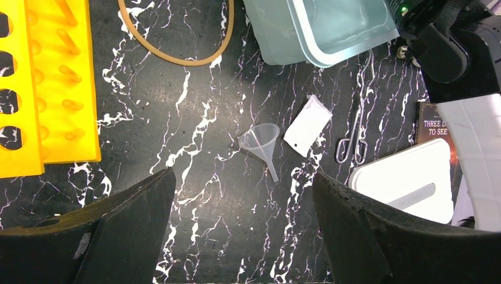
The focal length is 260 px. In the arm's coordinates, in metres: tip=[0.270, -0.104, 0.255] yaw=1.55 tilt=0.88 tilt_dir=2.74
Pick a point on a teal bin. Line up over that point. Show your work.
Teal bin: pixel (303, 38)
Where the gripper would land: (174, 144)
Error right in the image ≈ 0.111 m
Error up in the image ≈ 0.121 m
Image right, in the arm's axes = (cos(yaw), sin(yaw)) = (cos(1.55), sin(1.55)) = (0.021, 1.000)
Image up, in the arm's axes = (-sin(yaw), cos(yaw)) = (-1.000, 0.021)
Move = error right · image right + error up · image up = 0.111 · (0.021, 1.000) + 0.121 · (-1.000, 0.021) = (-0.119, 0.114) m
New position = tip + move = (0.270, -0.104) + (-0.119, 0.114) = (0.151, 0.010) m
Length of the move = √((-0.119)² + 0.114²) = 0.165 m
Lined up before the move (within 0.02 m)? 0.165 ≥ 0.02, so no
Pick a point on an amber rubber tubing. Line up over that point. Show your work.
Amber rubber tubing: pixel (178, 61)
Where the gripper would land: (174, 144)
Error right in the image ≈ 0.005 m
Error up in the image ≈ 0.116 m
Image right, in the arm's axes = (cos(yaw), sin(yaw)) = (cos(1.55), sin(1.55)) = (0.021, 1.000)
Image up, in the arm's axes = (-sin(yaw), cos(yaw)) = (-1.000, 0.021)
Move = error right · image right + error up · image up = 0.005 · (0.021, 1.000) + 0.116 · (-1.000, 0.021) = (-0.116, 0.007) m
New position = tip + move = (0.270, -0.104) + (-0.116, 0.007) = (0.154, -0.097) m
Length of the move = √((-0.116)² + 0.007²) = 0.116 m
Lined up before the move (within 0.02 m)? 0.116 ≥ 0.02, so no
